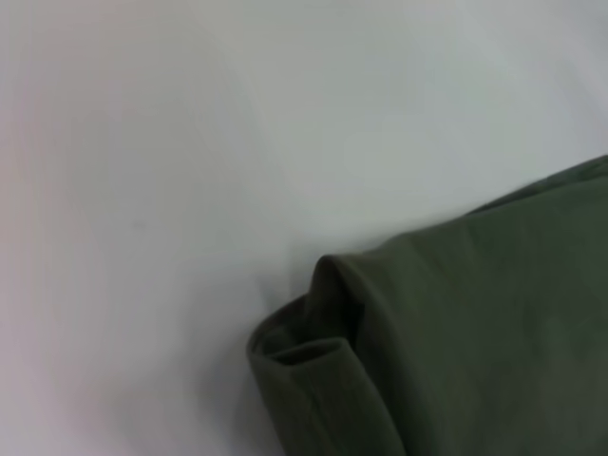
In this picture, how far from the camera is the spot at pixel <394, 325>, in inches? ~9.0in.
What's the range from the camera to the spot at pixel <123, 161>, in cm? ~24.4cm.
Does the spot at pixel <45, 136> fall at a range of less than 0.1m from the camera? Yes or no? No.
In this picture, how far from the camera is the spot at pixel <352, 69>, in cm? ~36.5cm.
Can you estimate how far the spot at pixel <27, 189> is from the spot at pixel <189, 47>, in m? ~0.124m.
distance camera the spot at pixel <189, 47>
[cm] ~30.0cm.
